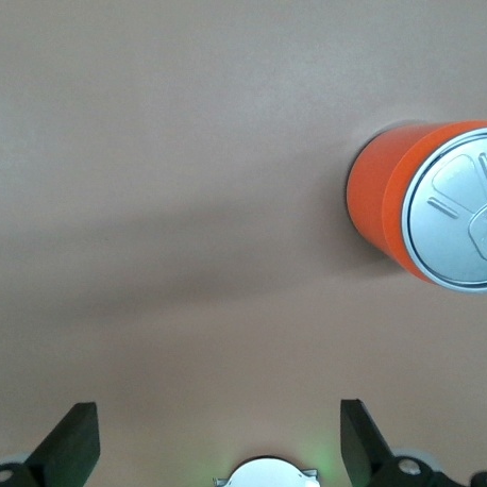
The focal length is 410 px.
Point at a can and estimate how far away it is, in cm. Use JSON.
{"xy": [463, 201], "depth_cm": 39.8}
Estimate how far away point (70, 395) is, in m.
0.70
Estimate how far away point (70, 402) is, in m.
0.70
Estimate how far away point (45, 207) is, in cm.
61.1
